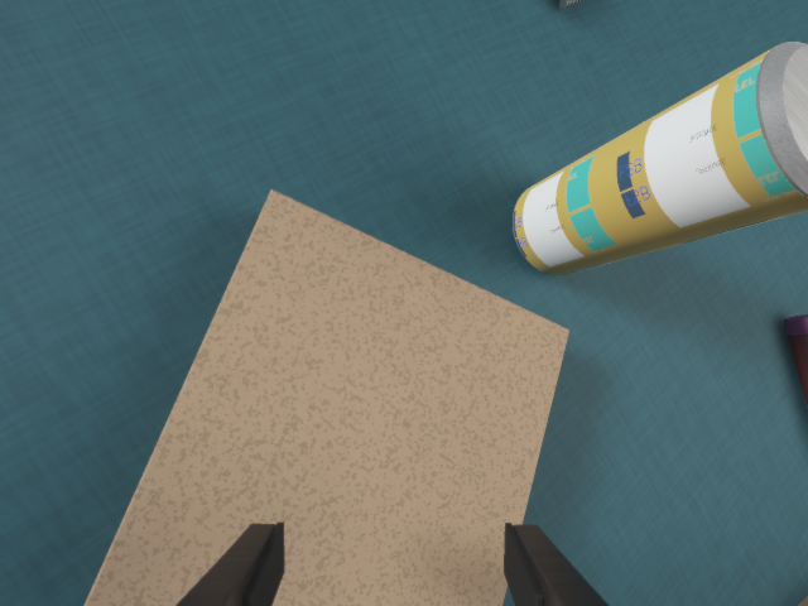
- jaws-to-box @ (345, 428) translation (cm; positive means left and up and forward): (1.9, 1.5, 5.2)
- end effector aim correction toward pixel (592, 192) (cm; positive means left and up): (-8.4, 10.8)
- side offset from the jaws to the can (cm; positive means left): -9.9
